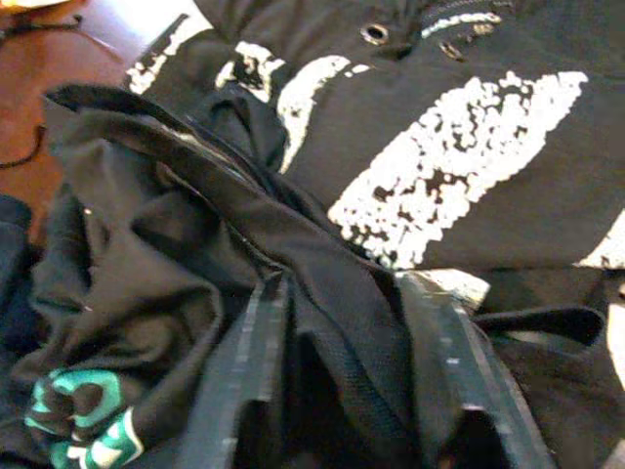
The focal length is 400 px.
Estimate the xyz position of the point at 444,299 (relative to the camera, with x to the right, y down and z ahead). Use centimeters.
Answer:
(2.8, 1.4, 8.5)

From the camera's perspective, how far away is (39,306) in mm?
115

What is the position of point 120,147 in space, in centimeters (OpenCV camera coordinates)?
(-5.0, -2.2, 10.2)

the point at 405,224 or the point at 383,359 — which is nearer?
the point at 383,359

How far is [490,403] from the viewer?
0.060 meters

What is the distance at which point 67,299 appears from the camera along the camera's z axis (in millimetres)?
114

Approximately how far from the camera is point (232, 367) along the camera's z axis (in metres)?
0.067

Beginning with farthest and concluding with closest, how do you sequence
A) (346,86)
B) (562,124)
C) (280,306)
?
(346,86), (562,124), (280,306)

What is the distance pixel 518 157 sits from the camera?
0.122m

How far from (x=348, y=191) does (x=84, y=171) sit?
8.3 centimetres

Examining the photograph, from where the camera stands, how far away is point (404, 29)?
0.191 metres

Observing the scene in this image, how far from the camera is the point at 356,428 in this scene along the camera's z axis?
7.8cm

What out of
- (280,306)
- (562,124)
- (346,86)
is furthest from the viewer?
(346,86)

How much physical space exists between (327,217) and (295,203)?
0.019m

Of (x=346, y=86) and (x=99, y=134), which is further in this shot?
(x=346, y=86)

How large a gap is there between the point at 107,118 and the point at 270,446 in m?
0.087

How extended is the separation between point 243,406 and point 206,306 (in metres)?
0.045

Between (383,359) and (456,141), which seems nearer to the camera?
(383,359)

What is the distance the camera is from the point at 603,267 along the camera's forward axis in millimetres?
120

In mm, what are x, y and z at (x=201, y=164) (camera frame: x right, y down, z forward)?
(-30, -18, 104)

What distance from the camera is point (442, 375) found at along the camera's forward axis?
68mm

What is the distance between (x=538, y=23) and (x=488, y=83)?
79mm

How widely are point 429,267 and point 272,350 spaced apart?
7.5 centimetres
